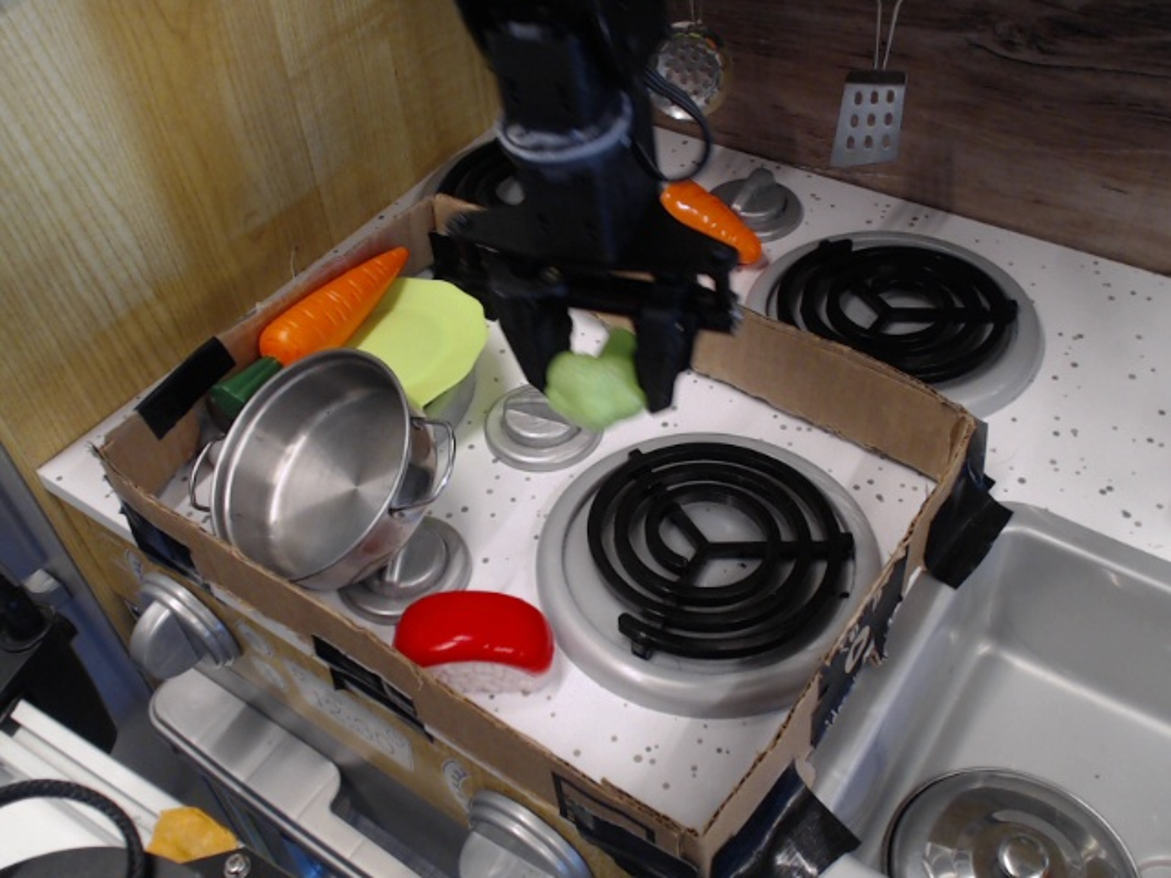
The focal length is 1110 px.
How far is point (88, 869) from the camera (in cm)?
26.7
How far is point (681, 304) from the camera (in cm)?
35.8
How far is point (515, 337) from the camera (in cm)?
39.2
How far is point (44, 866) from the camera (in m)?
0.268
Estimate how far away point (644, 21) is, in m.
0.311
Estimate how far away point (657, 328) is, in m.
0.359
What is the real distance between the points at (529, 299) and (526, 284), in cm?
0.5
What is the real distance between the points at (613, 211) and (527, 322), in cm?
6.0
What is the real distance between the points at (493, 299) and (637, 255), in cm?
5.6
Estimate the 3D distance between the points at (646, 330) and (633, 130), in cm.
6.3
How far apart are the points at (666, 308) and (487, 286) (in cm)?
6.4
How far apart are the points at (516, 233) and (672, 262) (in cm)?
5.5
